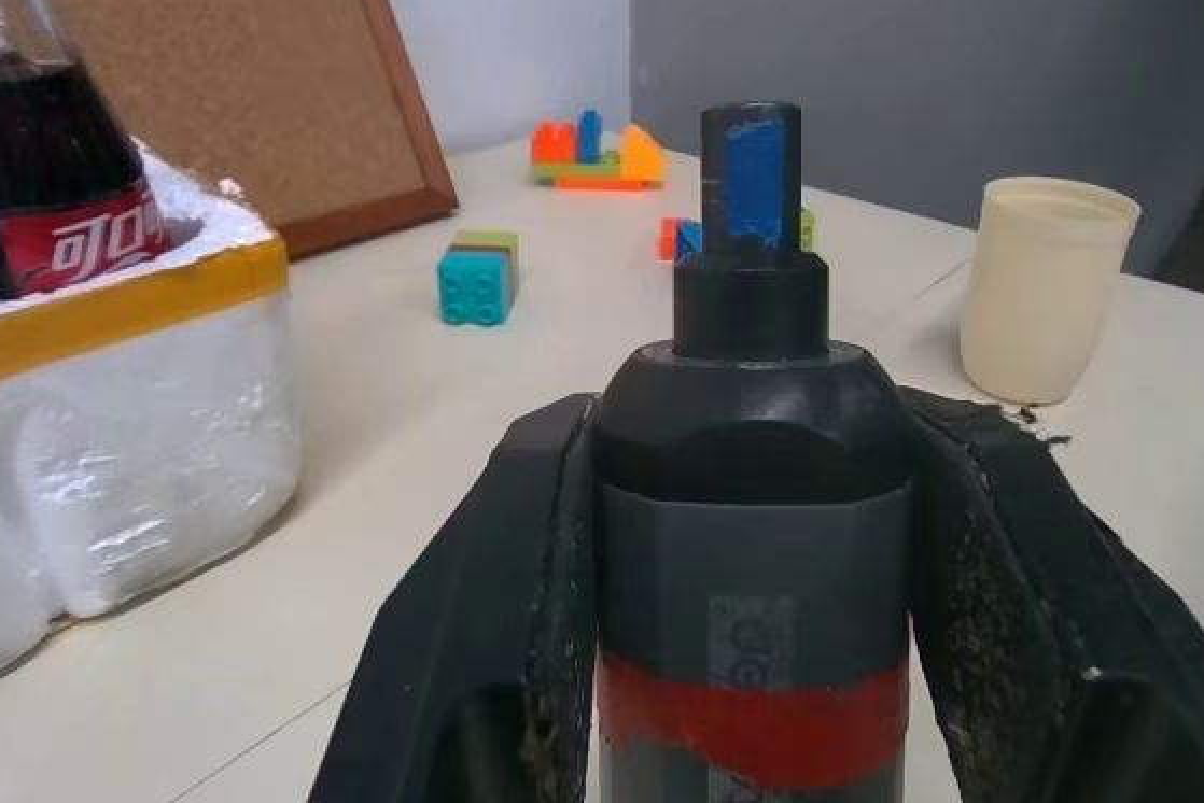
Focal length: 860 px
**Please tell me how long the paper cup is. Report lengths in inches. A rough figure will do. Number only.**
4

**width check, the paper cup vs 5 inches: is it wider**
no

